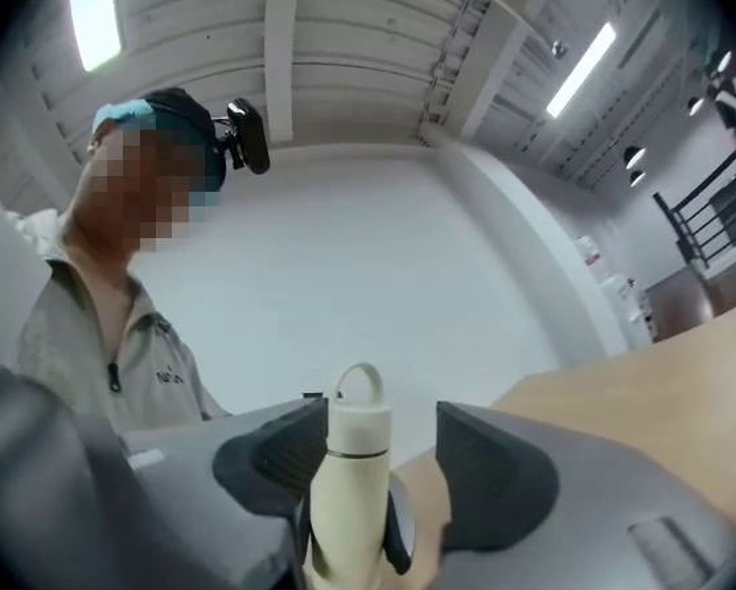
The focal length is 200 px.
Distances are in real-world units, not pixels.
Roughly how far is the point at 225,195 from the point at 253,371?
108.2cm

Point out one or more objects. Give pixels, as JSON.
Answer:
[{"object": "cup", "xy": [342, 515]}]

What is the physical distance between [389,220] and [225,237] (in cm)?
90.7

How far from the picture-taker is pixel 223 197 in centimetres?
103.6

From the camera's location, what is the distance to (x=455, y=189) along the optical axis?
4.629 feet

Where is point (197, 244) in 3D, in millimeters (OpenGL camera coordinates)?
(-916, 279, -886)

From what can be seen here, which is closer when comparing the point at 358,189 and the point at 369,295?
the point at 369,295

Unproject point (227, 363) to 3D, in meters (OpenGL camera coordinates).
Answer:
(-0.564, -0.267, -0.690)

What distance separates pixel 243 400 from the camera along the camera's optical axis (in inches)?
25.28

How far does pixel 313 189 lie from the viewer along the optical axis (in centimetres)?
114.8

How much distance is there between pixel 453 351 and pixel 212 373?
103.8 cm

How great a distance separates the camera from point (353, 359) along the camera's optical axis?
768 mm

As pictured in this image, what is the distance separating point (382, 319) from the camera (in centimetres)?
85.9

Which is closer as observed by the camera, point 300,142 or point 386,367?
point 386,367

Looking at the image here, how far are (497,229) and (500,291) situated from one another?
1.669 feet

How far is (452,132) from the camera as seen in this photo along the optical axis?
145.8 cm

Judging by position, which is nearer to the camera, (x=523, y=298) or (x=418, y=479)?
(x=418, y=479)

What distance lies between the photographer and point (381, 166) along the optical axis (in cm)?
137.4
